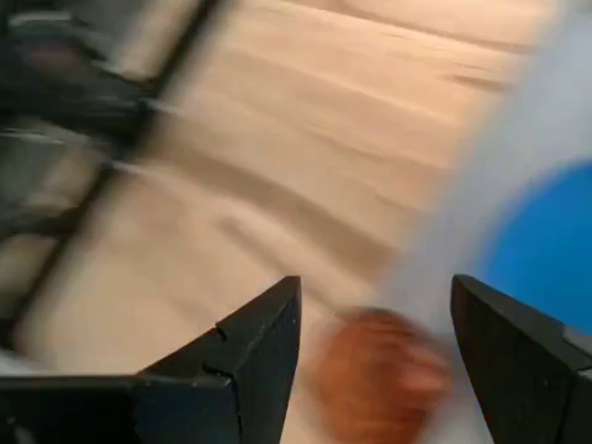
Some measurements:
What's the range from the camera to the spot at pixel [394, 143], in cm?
40.6 cm.
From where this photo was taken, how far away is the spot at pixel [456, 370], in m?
0.313 m.
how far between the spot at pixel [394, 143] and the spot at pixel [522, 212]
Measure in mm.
149 mm.
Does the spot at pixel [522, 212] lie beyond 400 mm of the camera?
No.
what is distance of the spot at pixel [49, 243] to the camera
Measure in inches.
26.2 in.
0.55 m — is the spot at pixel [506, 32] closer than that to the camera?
Yes.
